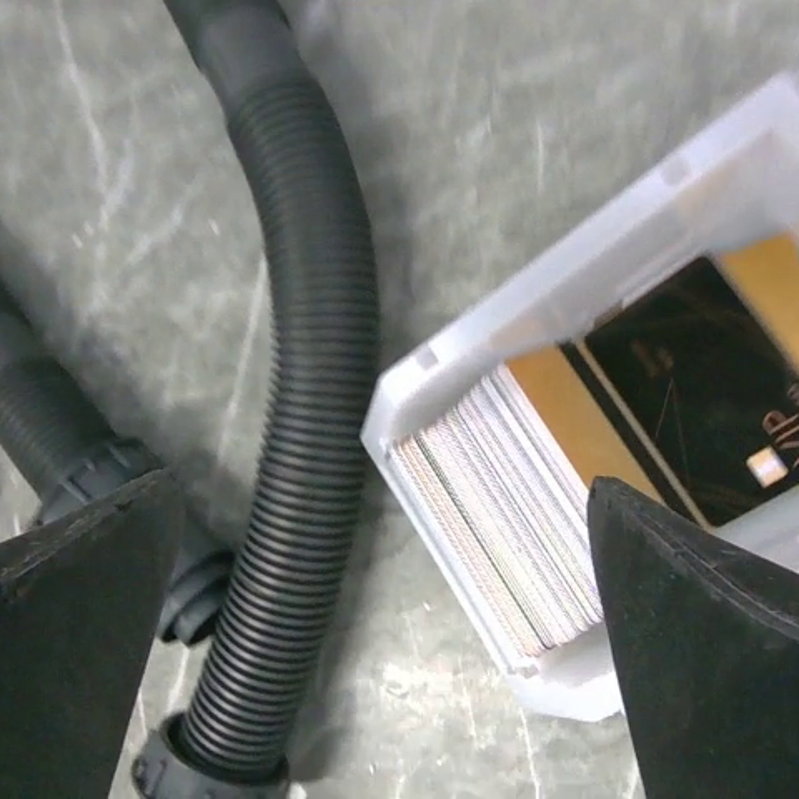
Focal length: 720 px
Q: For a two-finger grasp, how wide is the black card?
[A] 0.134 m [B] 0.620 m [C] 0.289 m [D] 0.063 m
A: D
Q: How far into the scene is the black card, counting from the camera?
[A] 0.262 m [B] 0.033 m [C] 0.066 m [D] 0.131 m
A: A
